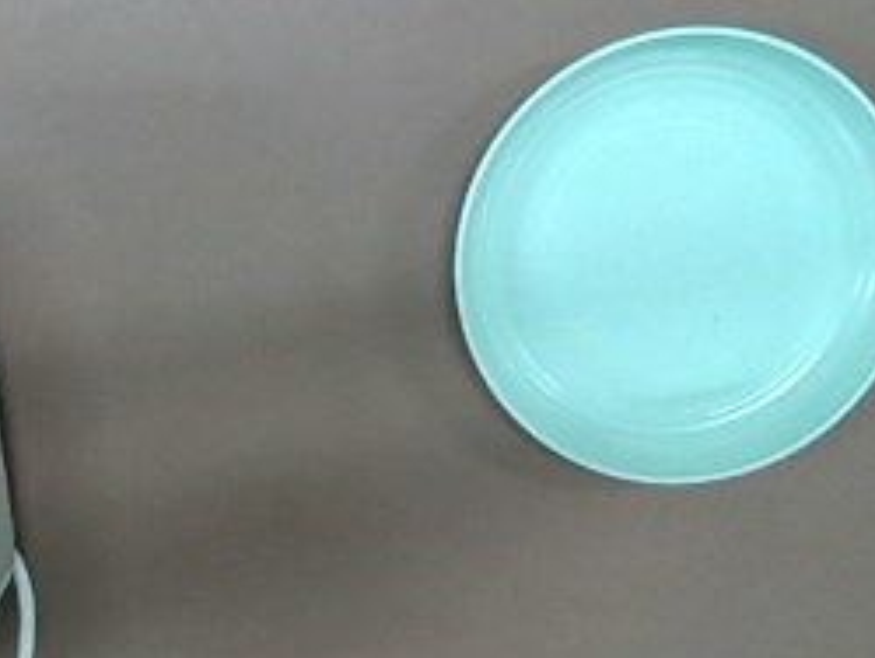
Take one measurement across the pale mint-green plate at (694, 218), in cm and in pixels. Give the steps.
Physical size: about 19.9 cm
Edges: (687, 29), (687, 481)
Size in the image = 481 - 29 = 452 px
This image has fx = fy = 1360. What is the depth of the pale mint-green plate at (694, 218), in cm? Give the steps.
Depth = focal length * physical size / size in the image = 1360 * 19.9 / 452 = 59.9 cm
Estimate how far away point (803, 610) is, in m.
0.637
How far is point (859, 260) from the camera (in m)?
0.591
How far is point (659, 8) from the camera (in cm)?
57.9
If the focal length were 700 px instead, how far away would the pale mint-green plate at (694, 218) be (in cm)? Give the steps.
Depth = focal length * physical size / size in the image = 700 * 19.9 / 452 = 30.8 cm
